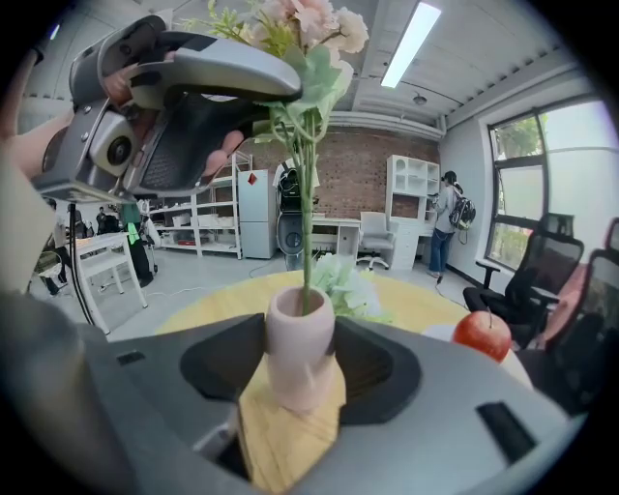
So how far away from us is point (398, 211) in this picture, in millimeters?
2398 millimeters
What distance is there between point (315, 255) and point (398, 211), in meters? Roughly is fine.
1.77 meters
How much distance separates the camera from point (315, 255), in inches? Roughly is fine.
99 inches
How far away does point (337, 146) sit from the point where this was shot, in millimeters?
2317 millimeters
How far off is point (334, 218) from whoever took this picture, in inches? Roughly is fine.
99 inches
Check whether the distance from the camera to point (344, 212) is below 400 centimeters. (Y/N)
Y
